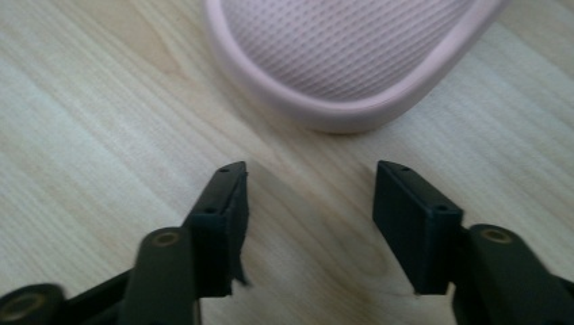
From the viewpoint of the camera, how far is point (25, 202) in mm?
107

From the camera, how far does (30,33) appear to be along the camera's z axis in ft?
0.35

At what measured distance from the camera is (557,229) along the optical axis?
0.11m

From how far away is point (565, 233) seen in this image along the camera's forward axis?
0.355 ft

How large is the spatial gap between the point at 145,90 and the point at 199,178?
0.04m

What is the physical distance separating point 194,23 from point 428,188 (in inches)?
3.78

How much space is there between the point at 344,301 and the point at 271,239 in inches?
1.40

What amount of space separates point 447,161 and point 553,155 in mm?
39

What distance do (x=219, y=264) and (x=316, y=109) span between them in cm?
5.0

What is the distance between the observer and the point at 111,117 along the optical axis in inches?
4.20

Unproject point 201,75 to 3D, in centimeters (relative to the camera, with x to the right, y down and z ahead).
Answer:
(-3.1, -3.2, 10.7)

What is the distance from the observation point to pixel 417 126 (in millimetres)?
108

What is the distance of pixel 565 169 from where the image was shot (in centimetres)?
10.8

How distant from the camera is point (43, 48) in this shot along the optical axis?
0.349ft

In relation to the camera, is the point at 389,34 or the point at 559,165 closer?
the point at 389,34

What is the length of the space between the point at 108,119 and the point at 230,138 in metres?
0.04

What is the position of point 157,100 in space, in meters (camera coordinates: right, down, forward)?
(-0.047, -0.023, 0.107)

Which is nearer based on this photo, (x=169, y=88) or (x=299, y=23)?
(x=299, y=23)

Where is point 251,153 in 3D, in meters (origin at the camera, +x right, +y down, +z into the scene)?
(-0.013, -0.004, 0.107)

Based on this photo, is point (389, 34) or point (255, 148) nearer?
point (389, 34)

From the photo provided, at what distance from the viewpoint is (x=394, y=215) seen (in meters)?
0.08
